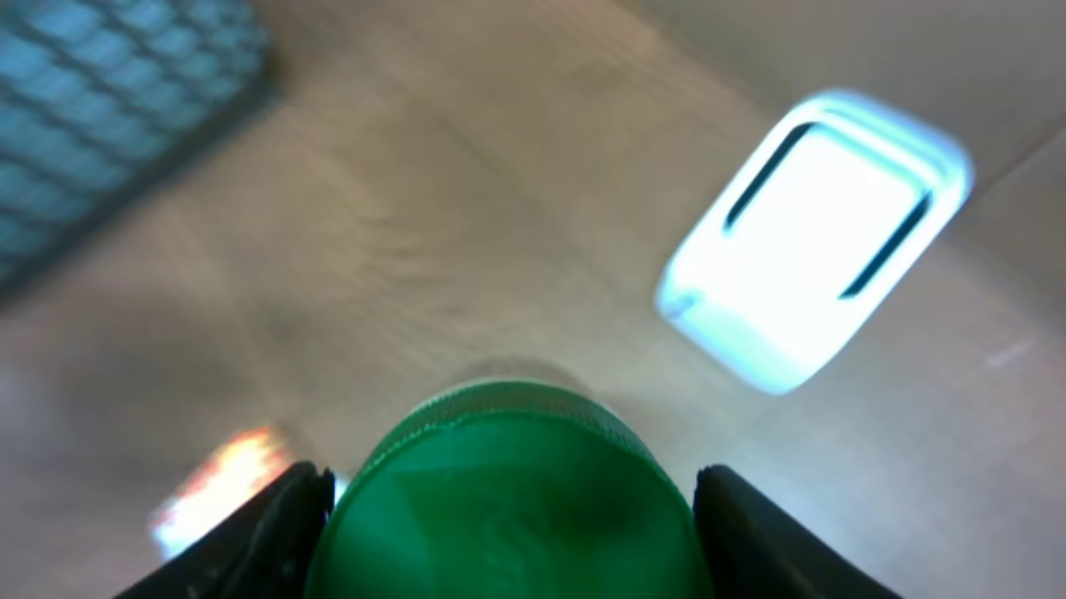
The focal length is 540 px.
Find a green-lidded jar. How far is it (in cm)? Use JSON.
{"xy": [512, 499], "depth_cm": 7.9}
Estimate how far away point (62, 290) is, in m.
0.436
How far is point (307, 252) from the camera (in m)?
0.401
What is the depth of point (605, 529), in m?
0.079
